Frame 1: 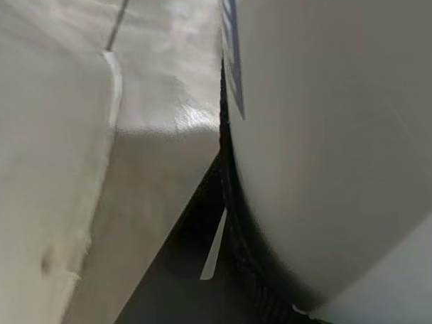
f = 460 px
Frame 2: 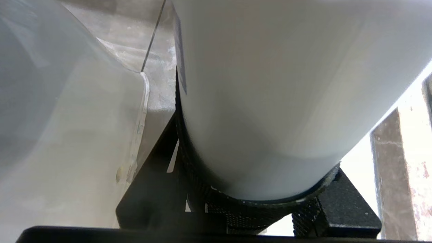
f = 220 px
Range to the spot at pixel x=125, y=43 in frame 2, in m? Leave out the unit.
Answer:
0.326
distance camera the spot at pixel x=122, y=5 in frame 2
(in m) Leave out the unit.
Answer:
0.349
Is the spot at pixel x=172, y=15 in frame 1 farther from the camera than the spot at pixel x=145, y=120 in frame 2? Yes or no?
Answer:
Yes
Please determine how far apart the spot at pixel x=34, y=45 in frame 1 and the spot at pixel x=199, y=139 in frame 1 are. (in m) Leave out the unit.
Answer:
0.126
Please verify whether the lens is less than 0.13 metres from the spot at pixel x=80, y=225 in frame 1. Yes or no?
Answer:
No
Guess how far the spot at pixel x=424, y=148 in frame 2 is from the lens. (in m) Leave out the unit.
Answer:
0.271
